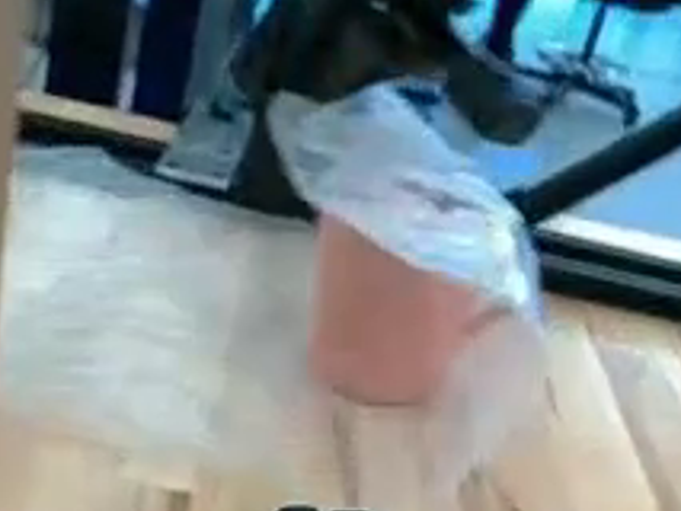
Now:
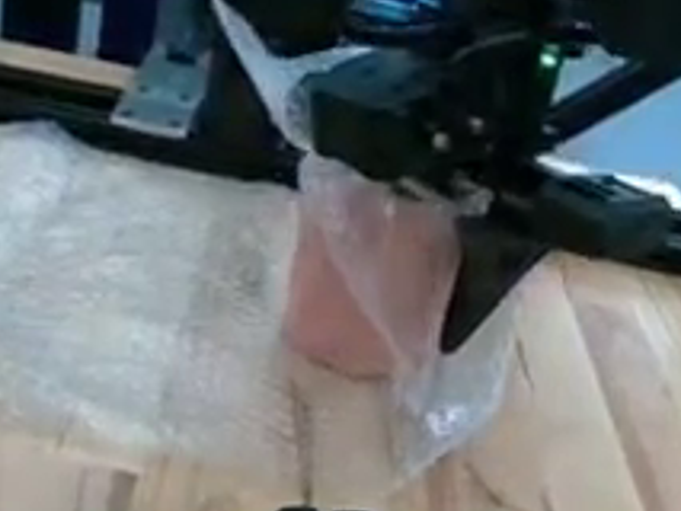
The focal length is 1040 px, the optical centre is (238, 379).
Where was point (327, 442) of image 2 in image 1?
[367, 468]
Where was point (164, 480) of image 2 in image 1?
[217, 500]
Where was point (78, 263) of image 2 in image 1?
[128, 299]
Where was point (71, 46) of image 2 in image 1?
[112, 103]
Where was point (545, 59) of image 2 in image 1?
moved
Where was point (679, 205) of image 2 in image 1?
out of view
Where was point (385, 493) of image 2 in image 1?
out of view
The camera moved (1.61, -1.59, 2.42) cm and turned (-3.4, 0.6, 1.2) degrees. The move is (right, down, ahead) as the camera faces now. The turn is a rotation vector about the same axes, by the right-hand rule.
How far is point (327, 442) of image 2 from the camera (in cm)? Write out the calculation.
Match in image 1: (367, 468)
Lens distortion: small
Corrected for the turn = (367, 468) rotated by (3.4, -0.6, -1.2) degrees = (357, 403)
Parallax in y = 403 - 442 = -39 px
Pixels from centre = 403 - 379 = 24 px
Depth = (focal length * move down - pixels from centre * move ahead) / parallax = (1040 * (-1.59) - 24 * 2.42) / (-39) = (-1653.6 - 58.08) / (-39) = -1711.68 / (-39) = 43.9 cm
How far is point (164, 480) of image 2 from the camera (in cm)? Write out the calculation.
Match in image 1: (217, 500)
Lens distortion: small
Corrected for the turn = (217, 500) rotated by (3.4, -0.6, -1.2) degrees = (208, 438)
Parallax in x = 208 - 164 = 44 px
Pixels from centre = 208 - 238 = -30 px
Depth = (focal length * move right - pixels from centre * move ahead) / parallax = (1040 * 1.61 - (-30) * 2.42) / 44 = (1674.4 - (-72.6)) / 44 = 1747 / 44 = 39.7 cm
